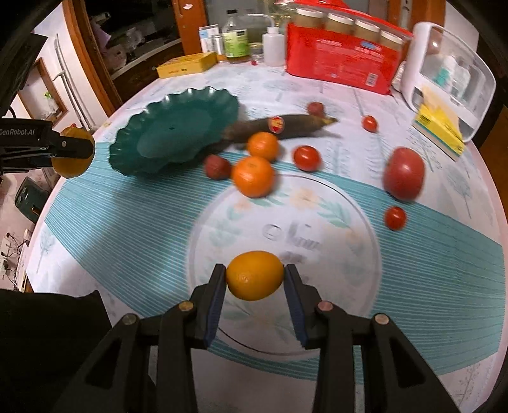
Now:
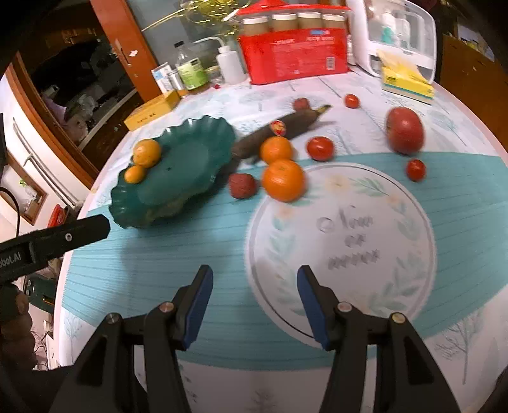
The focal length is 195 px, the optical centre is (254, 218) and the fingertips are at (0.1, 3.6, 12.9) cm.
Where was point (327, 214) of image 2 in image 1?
[279, 223]
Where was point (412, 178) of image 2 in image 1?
[387, 224]
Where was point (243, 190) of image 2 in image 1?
[214, 172]
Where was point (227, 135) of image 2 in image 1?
[230, 115]
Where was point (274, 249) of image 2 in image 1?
[217, 234]
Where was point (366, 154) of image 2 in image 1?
[353, 181]
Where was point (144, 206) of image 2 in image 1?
[136, 156]
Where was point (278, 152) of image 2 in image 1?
[262, 148]
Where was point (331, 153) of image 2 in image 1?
[316, 167]
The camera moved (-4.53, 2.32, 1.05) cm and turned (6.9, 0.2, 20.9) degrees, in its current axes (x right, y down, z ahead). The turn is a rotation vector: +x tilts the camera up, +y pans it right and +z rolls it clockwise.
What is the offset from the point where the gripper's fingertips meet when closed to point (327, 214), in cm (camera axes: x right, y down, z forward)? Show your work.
In image 1: (279, 223)
Lens distortion: too large to triangulate
Depth ≈ 18.8 cm
Right of the camera ≈ 7.4 cm
Down from the camera ≈ -0.4 cm
Offset = (right, down, depth) − fingertips = (7.4, -0.4, 18.8) − (0.1, 3.6, 12.9) = (7.3, -4.0, 5.9) cm
Would closing now pinch that exact spot? no
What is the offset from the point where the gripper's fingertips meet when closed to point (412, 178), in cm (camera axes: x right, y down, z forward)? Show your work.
In image 1: (387, 224)
Lens distortion: too large to triangulate
Depth ≈ 17.5 cm
Right of the camera ≈ 19.1 cm
Down from the camera ≈ -4.9 cm
Offset = (right, down, depth) − fingertips = (19.1, -4.9, 17.5) − (0.1, 3.6, 12.9) = (19.0, -8.5, 4.6) cm
Would closing now pinch that exact spot? no
